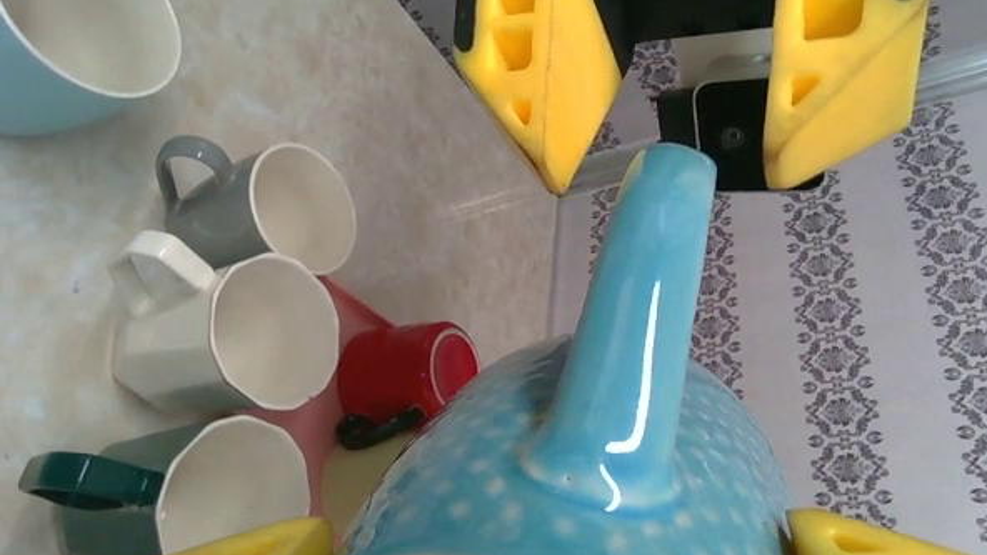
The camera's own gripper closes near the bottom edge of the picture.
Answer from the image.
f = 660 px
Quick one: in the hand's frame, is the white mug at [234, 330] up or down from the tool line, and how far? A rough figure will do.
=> Down: 11 cm.
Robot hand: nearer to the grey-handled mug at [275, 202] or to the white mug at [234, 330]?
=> The white mug.
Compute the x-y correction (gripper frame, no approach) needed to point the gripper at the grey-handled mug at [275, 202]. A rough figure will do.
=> Left: 17 cm, then down: 6 cm.
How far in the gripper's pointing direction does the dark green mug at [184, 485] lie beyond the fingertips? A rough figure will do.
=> Roughly 19 cm.
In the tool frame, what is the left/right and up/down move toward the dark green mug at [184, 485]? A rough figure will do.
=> Left: 18 cm, then down: 16 cm.
